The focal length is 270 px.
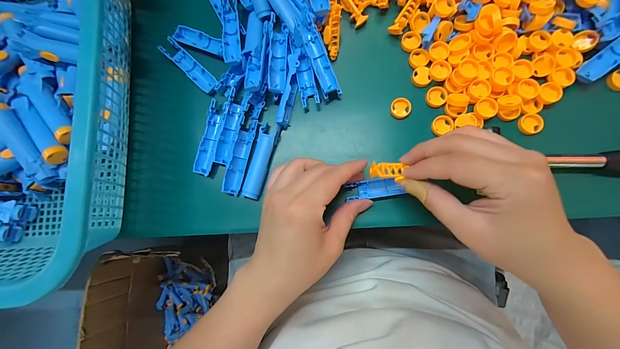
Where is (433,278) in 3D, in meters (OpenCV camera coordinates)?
(0.146, 0.123, 0.322)

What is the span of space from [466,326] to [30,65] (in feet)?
1.716

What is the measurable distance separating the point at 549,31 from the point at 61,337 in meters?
1.705

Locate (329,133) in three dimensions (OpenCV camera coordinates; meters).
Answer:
(0.020, -0.042, 0.279)

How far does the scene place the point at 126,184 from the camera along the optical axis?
11.23 inches

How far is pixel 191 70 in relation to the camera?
0.294 metres

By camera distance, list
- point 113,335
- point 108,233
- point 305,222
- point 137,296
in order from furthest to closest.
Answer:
1. point 137,296
2. point 113,335
3. point 108,233
4. point 305,222

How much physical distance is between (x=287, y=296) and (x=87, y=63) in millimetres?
241

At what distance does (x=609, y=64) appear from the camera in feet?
0.811

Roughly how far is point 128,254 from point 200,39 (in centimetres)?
55.5

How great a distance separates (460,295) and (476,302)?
0.024 meters

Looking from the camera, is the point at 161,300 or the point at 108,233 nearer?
the point at 108,233

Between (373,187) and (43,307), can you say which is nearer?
(373,187)

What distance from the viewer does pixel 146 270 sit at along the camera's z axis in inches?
31.95

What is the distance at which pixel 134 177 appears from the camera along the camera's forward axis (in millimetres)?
289

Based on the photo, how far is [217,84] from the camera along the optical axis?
0.936 ft

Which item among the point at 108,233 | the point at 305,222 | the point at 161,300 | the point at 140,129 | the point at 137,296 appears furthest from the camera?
the point at 161,300

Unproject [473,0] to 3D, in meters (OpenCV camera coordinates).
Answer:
(0.160, -0.169, 0.265)

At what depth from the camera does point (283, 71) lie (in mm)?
276

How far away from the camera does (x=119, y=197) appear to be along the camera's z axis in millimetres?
269

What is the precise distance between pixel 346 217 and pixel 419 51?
0.188 meters

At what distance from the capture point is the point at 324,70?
0.890 feet

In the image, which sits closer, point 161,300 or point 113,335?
point 113,335
